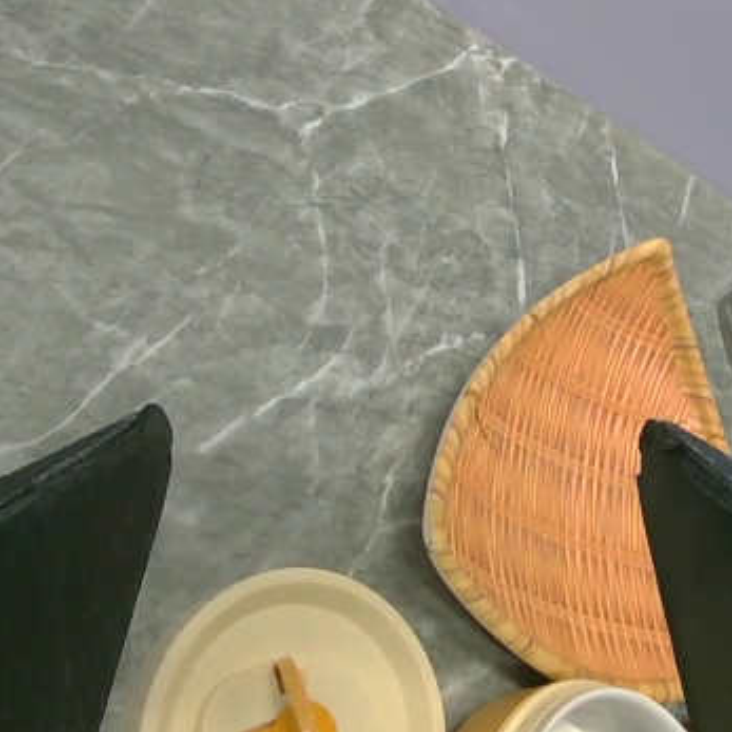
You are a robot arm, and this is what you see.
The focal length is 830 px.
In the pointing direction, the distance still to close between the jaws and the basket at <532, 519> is 10.1 cm.
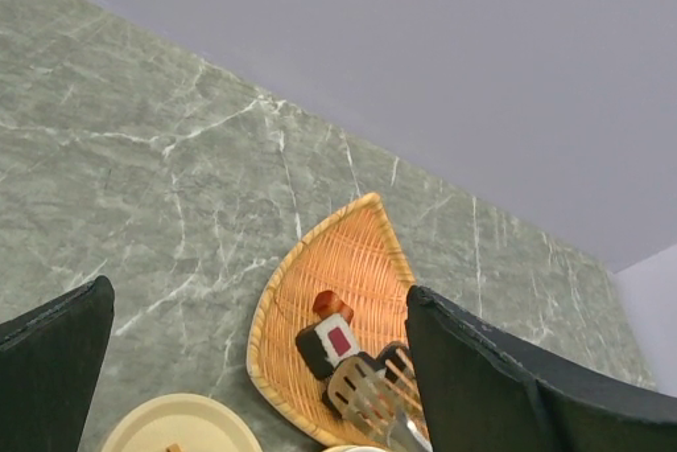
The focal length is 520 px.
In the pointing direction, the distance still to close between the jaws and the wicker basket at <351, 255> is 20.8 cm.
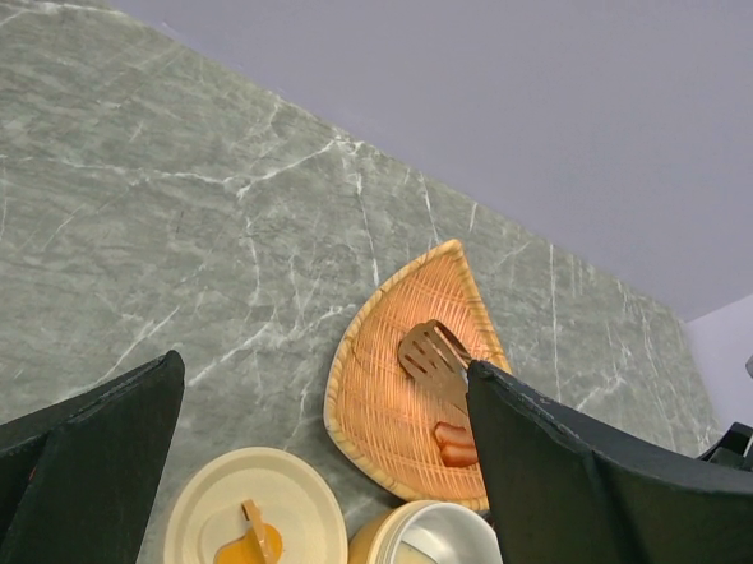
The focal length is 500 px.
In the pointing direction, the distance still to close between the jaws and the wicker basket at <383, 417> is 10.2 cm.
